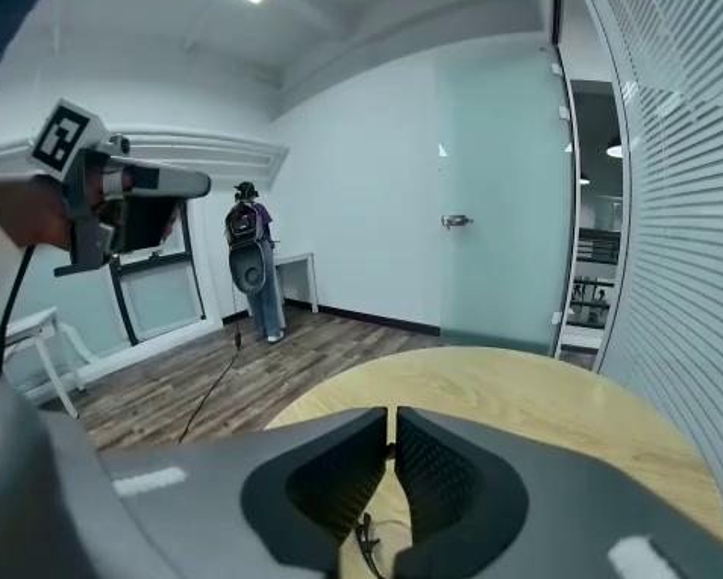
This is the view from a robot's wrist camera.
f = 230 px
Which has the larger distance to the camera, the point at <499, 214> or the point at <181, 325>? the point at <181, 325>
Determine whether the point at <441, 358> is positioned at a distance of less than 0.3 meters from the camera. nope
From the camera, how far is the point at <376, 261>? about 2.1 meters
